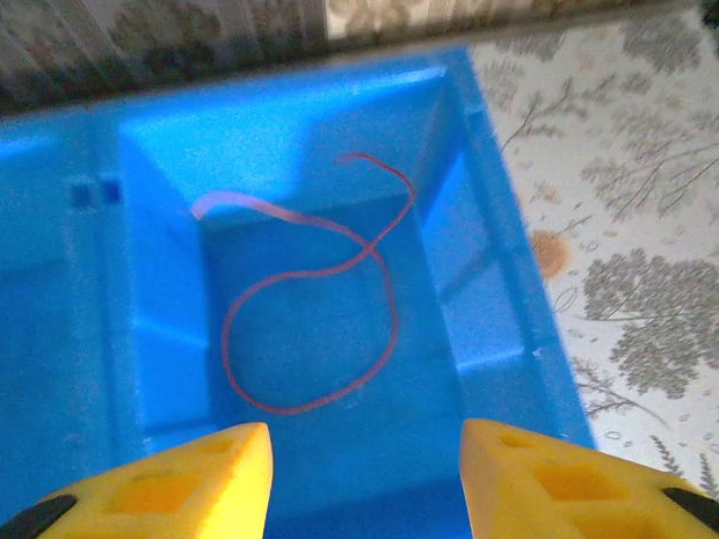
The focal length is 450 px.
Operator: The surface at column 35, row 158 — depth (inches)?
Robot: 6.8 inches
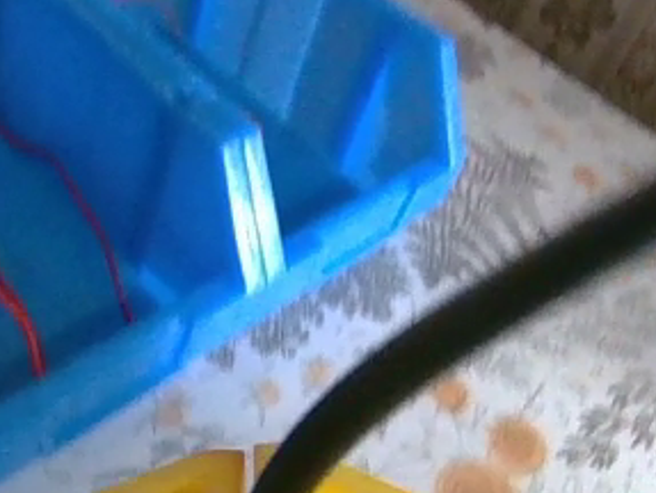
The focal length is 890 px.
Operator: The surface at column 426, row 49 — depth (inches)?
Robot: 18.0 inches
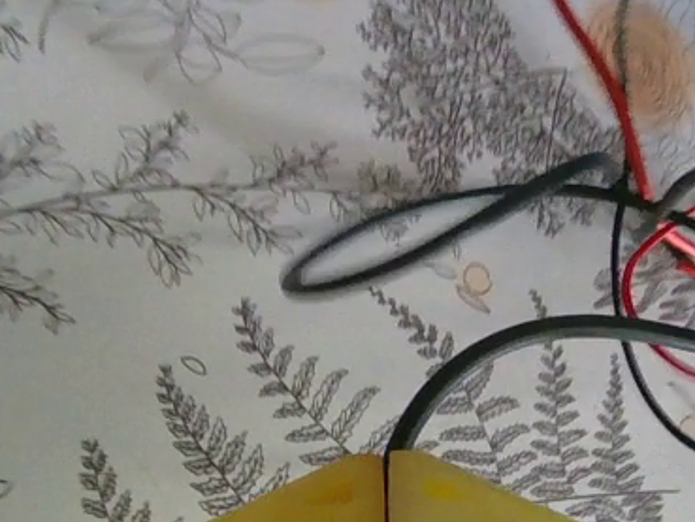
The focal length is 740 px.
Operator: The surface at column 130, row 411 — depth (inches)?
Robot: 5.3 inches
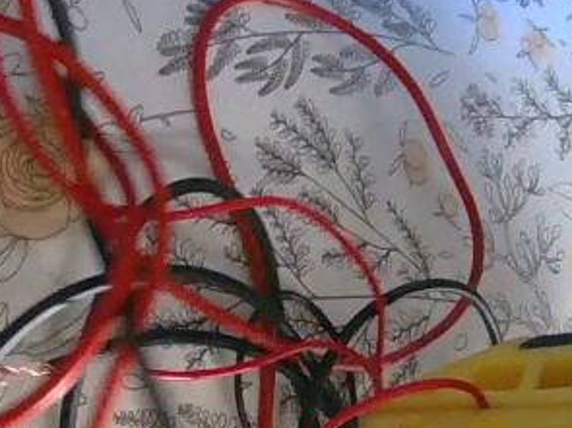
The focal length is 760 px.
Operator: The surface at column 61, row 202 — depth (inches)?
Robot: 6.1 inches
